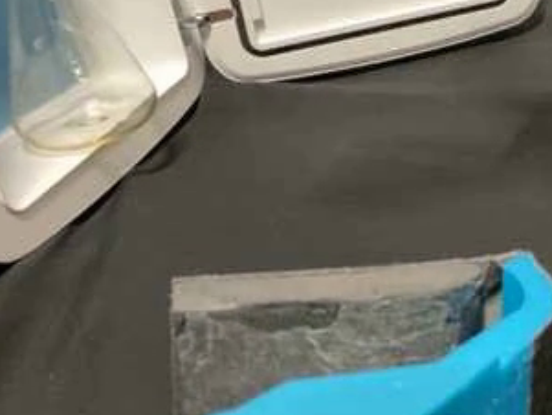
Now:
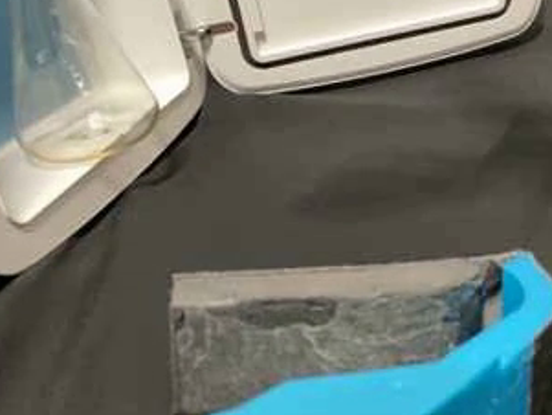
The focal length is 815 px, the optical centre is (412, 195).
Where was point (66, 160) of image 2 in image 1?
[64, 148]
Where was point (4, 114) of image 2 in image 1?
[1, 101]
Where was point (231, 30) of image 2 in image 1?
[230, 17]
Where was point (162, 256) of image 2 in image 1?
[161, 247]
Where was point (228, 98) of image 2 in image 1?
[227, 86]
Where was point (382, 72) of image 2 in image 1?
[382, 60]
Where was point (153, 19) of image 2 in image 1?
[151, 6]
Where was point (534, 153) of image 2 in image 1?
[538, 141]
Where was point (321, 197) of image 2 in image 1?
[322, 186]
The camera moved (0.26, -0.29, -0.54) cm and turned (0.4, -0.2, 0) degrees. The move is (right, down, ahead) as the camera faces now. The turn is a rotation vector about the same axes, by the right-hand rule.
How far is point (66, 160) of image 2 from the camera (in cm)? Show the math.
Same point in image 1: (64, 148)
Lens distortion: small
Without the rotation = (64, 148) rotated by (-0.4, 0.2, 0) degrees = (67, 154)
Parallax in y = 154 − 160 = -6 px, too small to triangulate
Depth by eye ≈ 47.3 cm
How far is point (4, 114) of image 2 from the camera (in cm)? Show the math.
Same point in image 1: (1, 101)
Lens distortion: too large to triangulate
Depth by eye ≈ 52.4 cm
